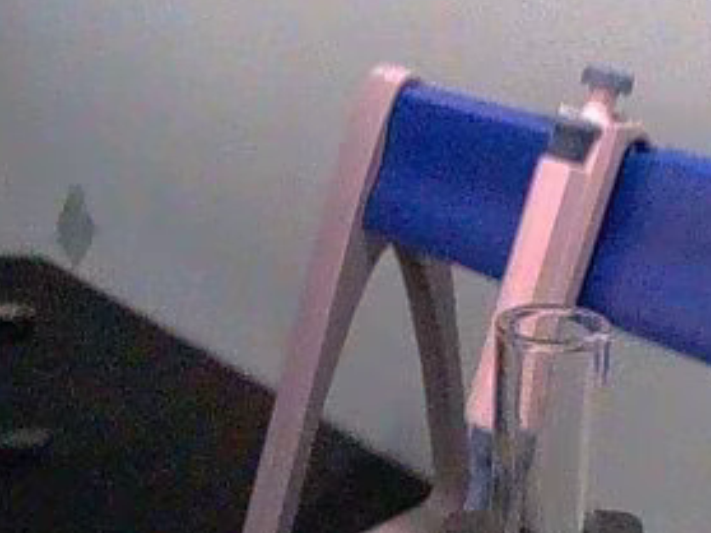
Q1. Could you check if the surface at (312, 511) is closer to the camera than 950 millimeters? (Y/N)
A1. Y

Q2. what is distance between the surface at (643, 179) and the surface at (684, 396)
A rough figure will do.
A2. 179 millimeters

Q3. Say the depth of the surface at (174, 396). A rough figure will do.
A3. 727 millimeters

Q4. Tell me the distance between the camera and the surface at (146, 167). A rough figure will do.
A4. 822 millimeters

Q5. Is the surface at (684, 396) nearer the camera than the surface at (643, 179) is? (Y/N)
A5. N

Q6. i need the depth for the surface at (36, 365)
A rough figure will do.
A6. 769 millimeters

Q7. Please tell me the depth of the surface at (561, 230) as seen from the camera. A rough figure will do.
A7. 346 millimeters

